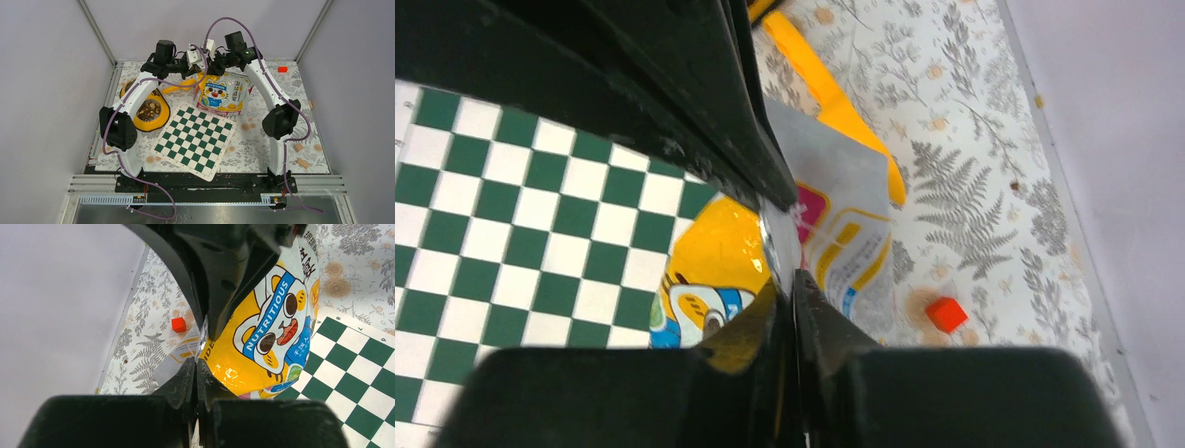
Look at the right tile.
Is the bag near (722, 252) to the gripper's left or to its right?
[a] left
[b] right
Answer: [a] left
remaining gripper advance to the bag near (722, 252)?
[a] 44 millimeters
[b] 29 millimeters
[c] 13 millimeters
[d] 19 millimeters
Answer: [b] 29 millimeters
